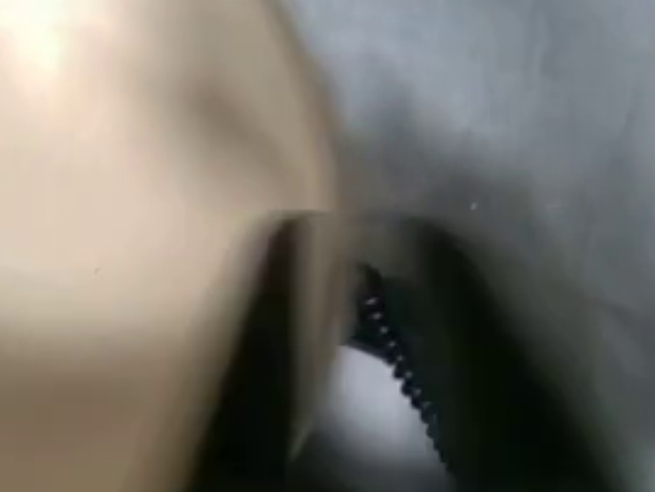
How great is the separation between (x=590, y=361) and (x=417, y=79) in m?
0.289

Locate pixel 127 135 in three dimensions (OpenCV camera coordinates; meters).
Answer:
(-0.042, -0.023, 0.168)

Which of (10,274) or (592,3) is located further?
(592,3)

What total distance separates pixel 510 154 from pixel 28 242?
0.569 meters

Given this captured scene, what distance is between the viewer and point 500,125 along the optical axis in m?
0.693

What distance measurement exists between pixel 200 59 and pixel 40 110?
4.3cm

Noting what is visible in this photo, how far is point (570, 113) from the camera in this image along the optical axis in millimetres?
673

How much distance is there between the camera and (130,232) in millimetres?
173

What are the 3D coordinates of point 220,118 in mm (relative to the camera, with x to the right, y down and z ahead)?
(-21, -25, 156)

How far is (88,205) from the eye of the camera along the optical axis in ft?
0.570

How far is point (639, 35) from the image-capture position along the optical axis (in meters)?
0.647

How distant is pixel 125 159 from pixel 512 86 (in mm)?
566

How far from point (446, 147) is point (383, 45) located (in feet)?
0.354

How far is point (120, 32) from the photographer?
6.27 inches

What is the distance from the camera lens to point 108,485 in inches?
6.34

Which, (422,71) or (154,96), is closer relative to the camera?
(154,96)

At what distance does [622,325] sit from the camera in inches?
26.83

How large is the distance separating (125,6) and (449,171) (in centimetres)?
57.8

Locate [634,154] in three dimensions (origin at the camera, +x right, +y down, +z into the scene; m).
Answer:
(0.251, -0.075, 0.661)

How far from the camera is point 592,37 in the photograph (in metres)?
0.659
